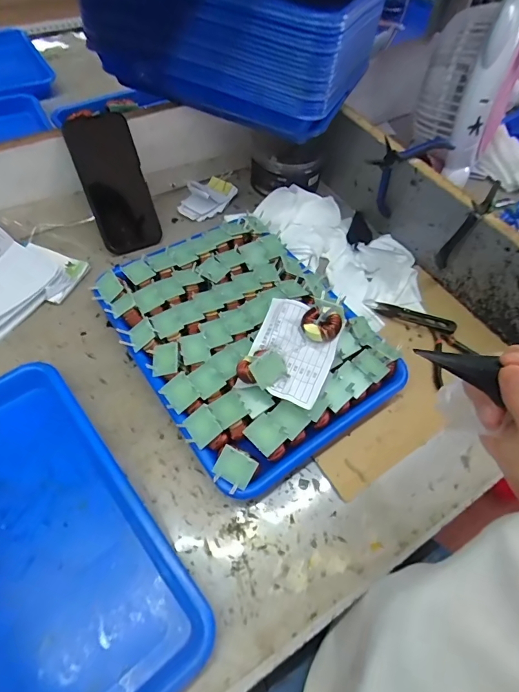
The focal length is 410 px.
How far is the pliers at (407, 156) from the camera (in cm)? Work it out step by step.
Edge pixels: (448, 140), (379, 212)
Actual span across the view ≈ 13.9 cm
Span in the image = sqrt((448 - 379)^2 + (212 - 140)^2) = 100 px
Depth = focal length * actual span / span in the image = 410 * 13.9 / 100 = 57.0 cm
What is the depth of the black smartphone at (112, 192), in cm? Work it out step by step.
Edge pixels: (90, 115), (136, 251)
Actual span across the view ≈ 19.6 cm
Span in the image = sqrt((136 - 90)^2 + (251 - 115)^2) = 144 px
Depth = focal length * actual span / span in the image = 410 * 19.6 / 144 = 55.8 cm
